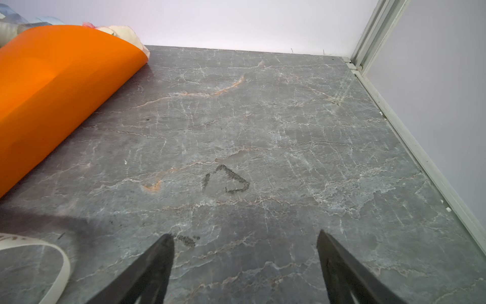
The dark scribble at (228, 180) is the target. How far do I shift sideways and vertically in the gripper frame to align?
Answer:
left by 1.6 cm, down by 2.6 cm
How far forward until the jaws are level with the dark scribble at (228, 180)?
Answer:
about 8.8 cm
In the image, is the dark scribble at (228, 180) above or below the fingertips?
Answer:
above
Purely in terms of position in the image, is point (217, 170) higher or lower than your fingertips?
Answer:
higher
